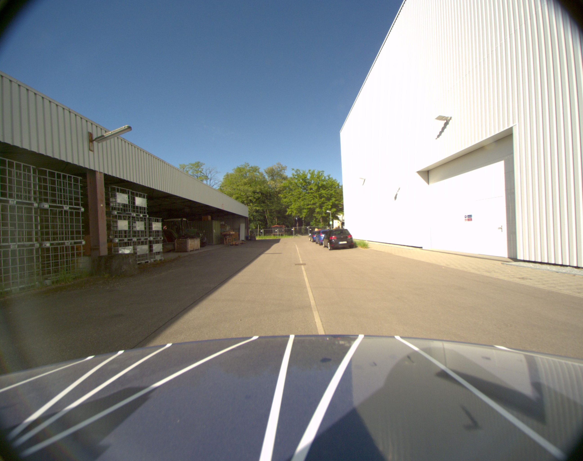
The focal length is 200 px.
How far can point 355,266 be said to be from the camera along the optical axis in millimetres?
8678

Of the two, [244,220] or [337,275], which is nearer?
[337,275]

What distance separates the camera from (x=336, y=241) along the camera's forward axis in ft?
45.8

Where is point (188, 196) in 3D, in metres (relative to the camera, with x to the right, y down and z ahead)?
(-7.25, -2.49, 14.21)

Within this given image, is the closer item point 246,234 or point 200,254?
point 200,254

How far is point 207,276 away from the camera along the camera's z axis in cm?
771

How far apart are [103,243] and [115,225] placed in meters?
0.90

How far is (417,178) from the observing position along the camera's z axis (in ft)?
37.5

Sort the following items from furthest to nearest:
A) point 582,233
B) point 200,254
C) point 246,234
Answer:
point 246,234, point 200,254, point 582,233

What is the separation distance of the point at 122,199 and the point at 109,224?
152 centimetres

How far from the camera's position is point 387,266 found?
26.6 ft

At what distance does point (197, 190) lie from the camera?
617 inches

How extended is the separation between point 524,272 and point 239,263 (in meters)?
10.6

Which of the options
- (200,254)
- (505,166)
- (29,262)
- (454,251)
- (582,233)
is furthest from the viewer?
(200,254)

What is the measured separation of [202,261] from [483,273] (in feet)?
39.8

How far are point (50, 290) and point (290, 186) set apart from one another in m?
39.6

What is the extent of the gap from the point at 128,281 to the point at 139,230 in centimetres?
337

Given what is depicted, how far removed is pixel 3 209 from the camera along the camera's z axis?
5.21 metres

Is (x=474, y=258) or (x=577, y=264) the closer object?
(x=577, y=264)

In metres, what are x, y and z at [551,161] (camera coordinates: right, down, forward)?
(6.99, -1.91, 5.53)

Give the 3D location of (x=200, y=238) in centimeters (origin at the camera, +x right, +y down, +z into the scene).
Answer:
(-886, 56, 1958)

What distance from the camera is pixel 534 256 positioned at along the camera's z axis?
6.03 m

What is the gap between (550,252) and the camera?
565cm
